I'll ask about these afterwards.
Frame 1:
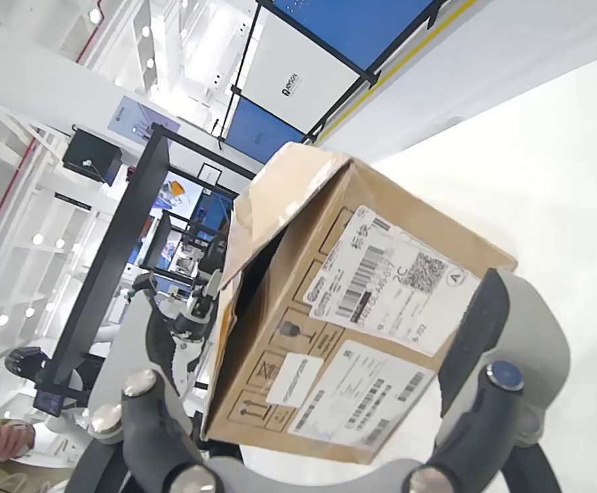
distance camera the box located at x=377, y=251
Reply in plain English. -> The box located at x=377, y=251 is at a depth of 22 cm.
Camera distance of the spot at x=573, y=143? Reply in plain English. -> Seen from the camera, the spot at x=573, y=143 lies at a depth of 23 cm.
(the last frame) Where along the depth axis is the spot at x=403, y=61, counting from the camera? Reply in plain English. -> The spot at x=403, y=61 sits 253 cm from the camera.
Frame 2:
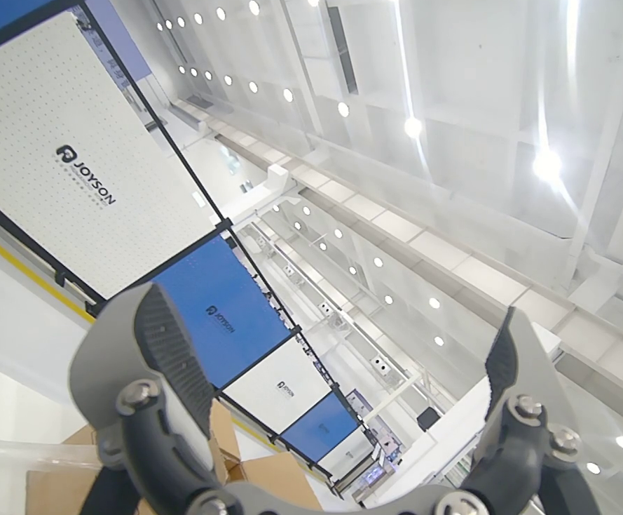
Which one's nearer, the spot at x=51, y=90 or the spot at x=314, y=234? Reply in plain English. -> Of the spot at x=51, y=90 and the spot at x=314, y=234, the one in front from the camera's view is the spot at x=51, y=90.
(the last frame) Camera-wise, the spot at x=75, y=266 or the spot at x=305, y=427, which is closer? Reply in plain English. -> Comparing the spot at x=75, y=266 with the spot at x=305, y=427, the nearer to the camera is the spot at x=75, y=266.
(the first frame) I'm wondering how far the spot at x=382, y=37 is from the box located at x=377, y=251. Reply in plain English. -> distance from the box located at x=377, y=251 to the spot at x=382, y=37 is roughly 295 cm
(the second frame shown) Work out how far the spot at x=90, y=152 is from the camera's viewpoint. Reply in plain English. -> The picture puts the spot at x=90, y=152 at a depth of 206 cm.
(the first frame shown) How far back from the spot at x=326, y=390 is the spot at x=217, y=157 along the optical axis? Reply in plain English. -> Subtracting the depth of the spot at x=326, y=390 from that of the spot at x=217, y=157 gives 75 cm.
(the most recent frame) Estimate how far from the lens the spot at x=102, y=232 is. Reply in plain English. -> The spot at x=102, y=232 is at a depth of 227 cm.
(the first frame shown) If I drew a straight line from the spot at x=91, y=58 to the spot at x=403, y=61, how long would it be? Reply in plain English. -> The real-world distance between the spot at x=91, y=58 and the spot at x=403, y=61 is approximately 434 cm.
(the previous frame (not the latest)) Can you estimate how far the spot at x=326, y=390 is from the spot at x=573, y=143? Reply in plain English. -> From the spot at x=573, y=143 to the spot at x=326, y=390 it is 28 cm.
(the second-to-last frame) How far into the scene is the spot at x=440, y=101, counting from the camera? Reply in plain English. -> The spot at x=440, y=101 appears at a camera distance of 177 cm.
